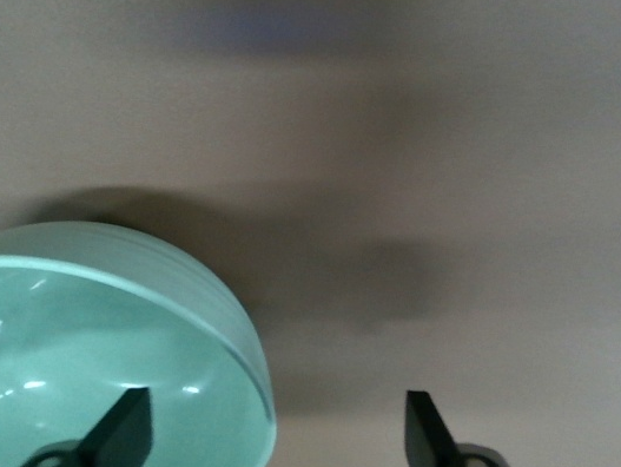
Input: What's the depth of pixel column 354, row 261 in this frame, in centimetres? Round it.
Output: 18 centimetres.
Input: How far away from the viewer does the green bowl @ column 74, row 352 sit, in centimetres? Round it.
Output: 20 centimetres.
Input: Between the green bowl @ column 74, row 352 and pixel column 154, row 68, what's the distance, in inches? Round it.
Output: 5 inches.
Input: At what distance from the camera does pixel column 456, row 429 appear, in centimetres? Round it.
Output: 24 centimetres.
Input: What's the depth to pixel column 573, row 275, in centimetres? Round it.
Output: 19 centimetres.
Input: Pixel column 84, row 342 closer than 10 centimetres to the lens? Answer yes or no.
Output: No.
